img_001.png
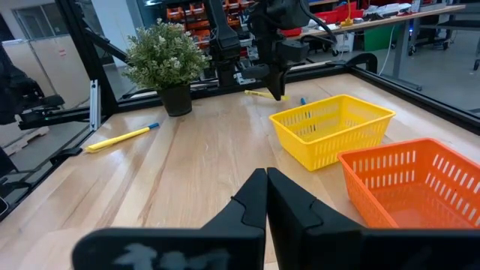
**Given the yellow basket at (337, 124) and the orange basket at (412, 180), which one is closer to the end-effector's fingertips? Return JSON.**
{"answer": "orange basket"}

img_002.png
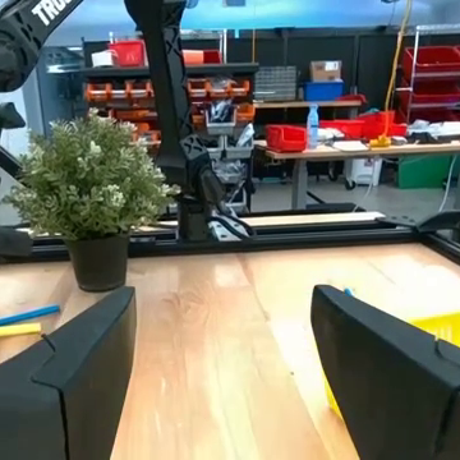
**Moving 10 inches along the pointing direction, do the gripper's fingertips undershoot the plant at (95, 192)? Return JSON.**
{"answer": true}

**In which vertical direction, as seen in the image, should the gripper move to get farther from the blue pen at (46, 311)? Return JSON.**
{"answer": "up"}

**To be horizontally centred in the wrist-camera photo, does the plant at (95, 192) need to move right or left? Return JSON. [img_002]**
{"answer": "right"}

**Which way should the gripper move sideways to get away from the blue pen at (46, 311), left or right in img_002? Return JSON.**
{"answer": "right"}

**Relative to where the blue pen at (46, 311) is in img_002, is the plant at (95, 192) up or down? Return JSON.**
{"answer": "up"}

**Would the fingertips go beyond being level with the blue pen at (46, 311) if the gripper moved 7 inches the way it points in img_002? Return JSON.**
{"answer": false}

